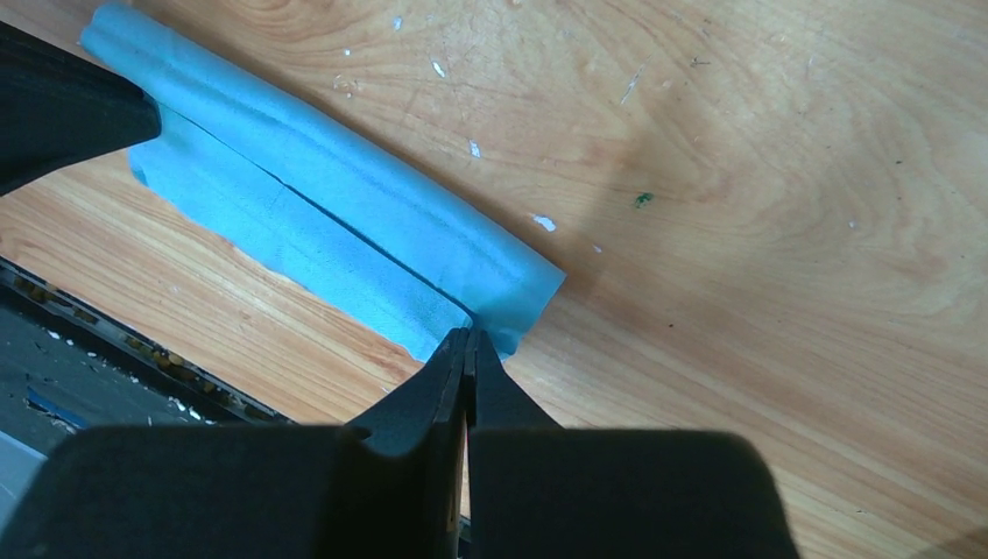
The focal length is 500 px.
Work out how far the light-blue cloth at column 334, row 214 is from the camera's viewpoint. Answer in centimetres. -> Approximately 14.8 cm.
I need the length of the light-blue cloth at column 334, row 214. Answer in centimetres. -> I make the light-blue cloth at column 334, row 214 about 12.6 cm.
